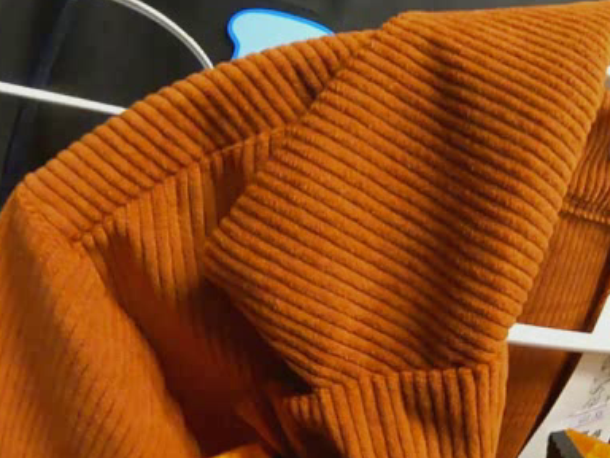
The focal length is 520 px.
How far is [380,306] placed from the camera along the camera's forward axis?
0.332ft

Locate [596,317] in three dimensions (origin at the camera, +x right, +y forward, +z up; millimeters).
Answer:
(90, 138, -33)

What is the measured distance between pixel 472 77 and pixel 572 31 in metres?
0.029

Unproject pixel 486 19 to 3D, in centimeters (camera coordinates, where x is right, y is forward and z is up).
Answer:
(4.0, 10.3, 5.6)

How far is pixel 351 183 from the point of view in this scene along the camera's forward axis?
10.2 cm

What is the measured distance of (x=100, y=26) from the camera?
639 mm

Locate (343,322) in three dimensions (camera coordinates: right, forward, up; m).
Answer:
(0.007, 0.101, -0.021)

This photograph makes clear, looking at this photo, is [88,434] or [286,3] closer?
[88,434]

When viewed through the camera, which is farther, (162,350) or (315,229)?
(162,350)

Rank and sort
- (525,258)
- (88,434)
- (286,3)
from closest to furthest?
1. (525,258)
2. (88,434)
3. (286,3)

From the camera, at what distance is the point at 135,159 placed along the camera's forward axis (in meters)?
0.116

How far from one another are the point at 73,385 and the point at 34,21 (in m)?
0.778

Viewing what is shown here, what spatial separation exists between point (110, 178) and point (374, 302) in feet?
0.229

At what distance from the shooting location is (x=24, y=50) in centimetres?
67.0

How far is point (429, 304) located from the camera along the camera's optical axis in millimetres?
99

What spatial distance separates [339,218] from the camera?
102 mm

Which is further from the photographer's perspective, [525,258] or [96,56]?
[96,56]

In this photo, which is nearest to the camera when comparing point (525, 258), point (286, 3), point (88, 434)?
point (525, 258)

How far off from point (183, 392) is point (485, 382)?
8.6 cm

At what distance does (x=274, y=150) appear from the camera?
0.110m

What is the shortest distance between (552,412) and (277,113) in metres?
0.136

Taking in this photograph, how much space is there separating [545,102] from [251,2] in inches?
23.57

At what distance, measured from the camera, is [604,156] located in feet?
0.430
